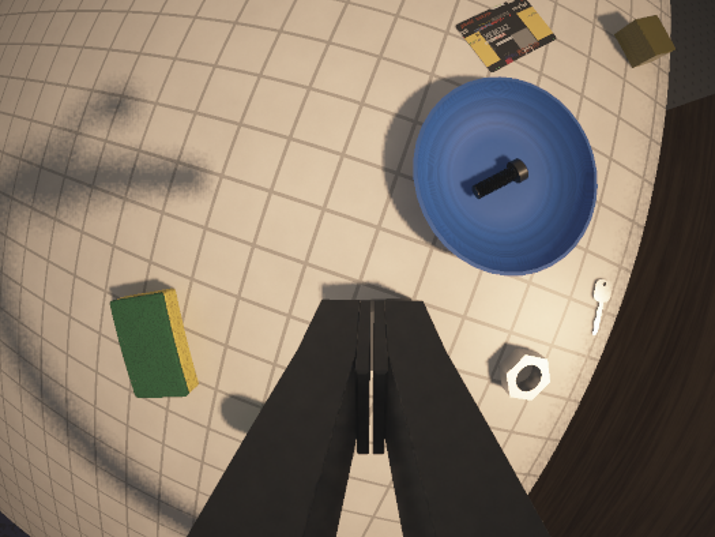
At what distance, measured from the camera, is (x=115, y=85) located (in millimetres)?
277

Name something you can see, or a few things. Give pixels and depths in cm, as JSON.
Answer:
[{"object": "bolt", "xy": [501, 177], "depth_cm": 26.3}, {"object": "nut", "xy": [534, 378], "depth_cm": 29.0}, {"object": "key", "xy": [601, 297], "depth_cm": 28.7}, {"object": "card", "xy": [505, 33], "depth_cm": 26.5}, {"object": "block", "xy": [644, 40], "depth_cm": 22.6}, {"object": "sponge", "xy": [154, 344], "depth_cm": 27.5}]

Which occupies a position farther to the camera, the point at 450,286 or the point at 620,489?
the point at 620,489

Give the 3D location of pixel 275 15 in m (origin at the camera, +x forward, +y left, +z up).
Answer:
(0.269, 0.073, 0.220)

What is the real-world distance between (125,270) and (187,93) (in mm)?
167

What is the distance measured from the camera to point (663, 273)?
1.891 feet

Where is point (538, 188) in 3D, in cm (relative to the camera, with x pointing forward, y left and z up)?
(27.7, -14.9, 6.6)

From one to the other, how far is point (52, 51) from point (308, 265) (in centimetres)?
39.5

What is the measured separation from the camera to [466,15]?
0.265m

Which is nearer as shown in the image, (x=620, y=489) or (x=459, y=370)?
(x=459, y=370)

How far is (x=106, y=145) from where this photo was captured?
284mm

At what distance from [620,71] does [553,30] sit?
8.0 cm

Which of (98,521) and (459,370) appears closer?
(459,370)

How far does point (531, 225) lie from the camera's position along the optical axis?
278 mm

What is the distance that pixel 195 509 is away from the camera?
32.6cm

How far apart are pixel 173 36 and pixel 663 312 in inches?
34.29

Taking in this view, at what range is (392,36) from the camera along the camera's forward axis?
269mm

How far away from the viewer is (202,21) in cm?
26.9
